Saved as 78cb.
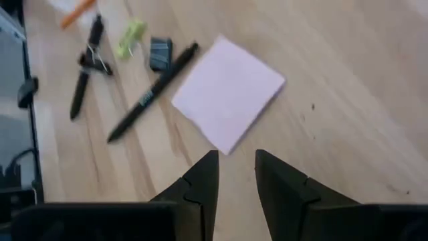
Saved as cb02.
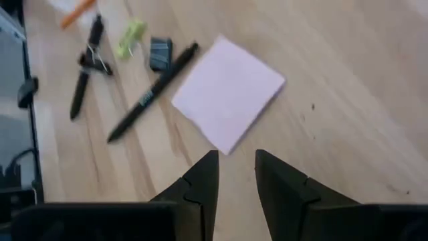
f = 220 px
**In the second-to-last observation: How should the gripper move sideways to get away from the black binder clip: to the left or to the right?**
right

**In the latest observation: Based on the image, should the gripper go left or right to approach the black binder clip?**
left

